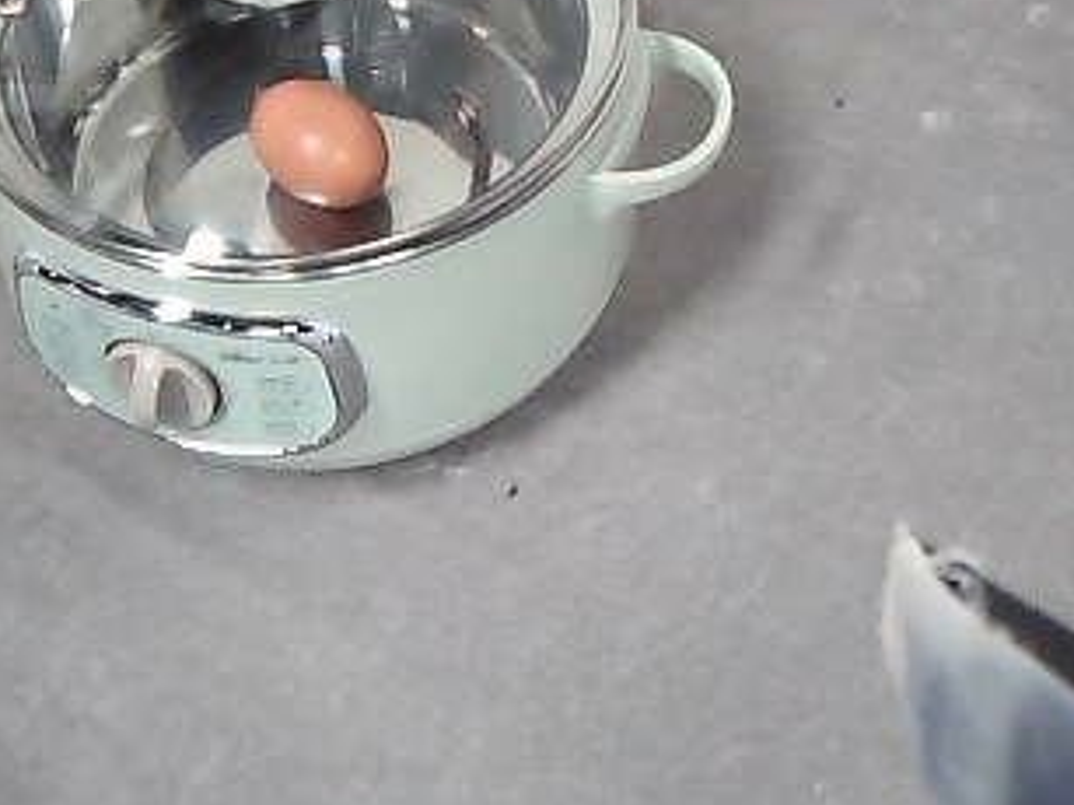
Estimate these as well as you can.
In image coordinates where y increases downward, which object has the bigger y value: the knob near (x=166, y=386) or the lid?
Answer: the knob
Imagine a barrier running down the left edge of the frame. Which would be nearer to it sideways, the knob or the lid?
Answer: the knob
Would taping a card over the left half of the image leave the knob mostly uncovered?
Answer: no
If you slide a card upward over the picture from the bottom, which of the knob or the egg near (x=320, y=141) disappears later?
Answer: the egg
